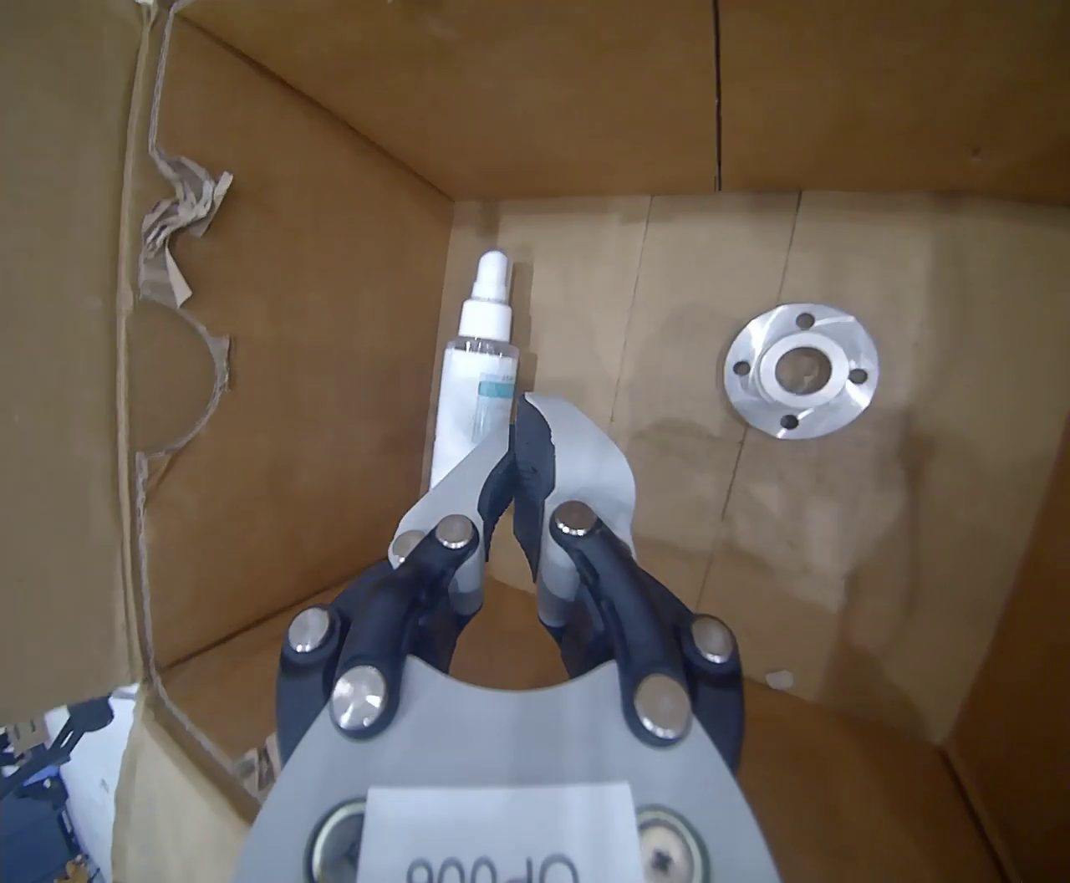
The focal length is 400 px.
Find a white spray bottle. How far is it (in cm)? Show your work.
Pixel: (479, 369)
Edges: (442, 365), (517, 374)
Size in the image = √((517 − 442)² + (374 − 365)²) = 76 px
Actual size ≈ 3.7 cm
Depth = focal length × actual size ÷ size in the image = 400 × 3.7 ÷ 76 = 19.5 cm
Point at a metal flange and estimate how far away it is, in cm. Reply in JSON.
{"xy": [801, 369], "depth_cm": 16.1}
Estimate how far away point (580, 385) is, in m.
0.207
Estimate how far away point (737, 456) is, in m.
0.177
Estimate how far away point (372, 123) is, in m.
0.161
